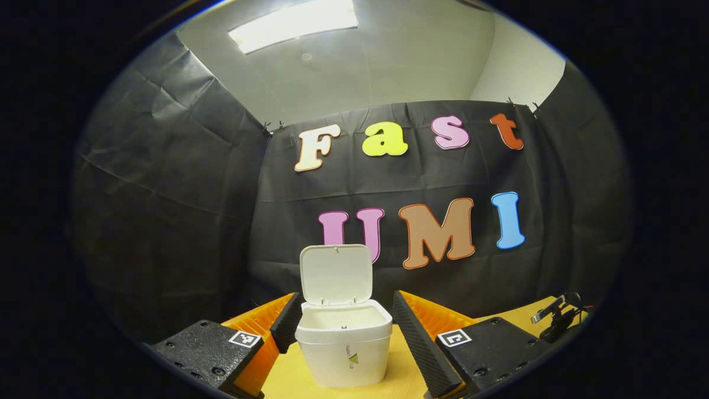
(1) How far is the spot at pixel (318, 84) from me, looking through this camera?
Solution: Looks like 164.7cm.
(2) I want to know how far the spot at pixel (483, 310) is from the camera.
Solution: The camera is 54.1cm from the spot at pixel (483, 310).
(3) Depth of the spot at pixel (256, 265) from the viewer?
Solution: Approximately 79.2cm.
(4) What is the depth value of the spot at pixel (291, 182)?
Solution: Estimated at 93.8cm.
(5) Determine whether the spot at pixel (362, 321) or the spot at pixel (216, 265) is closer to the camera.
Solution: The spot at pixel (362, 321).
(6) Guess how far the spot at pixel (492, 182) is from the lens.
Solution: The camera is 65.9cm from the spot at pixel (492, 182).
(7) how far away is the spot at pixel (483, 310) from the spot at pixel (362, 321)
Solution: It comes to 61.4cm.
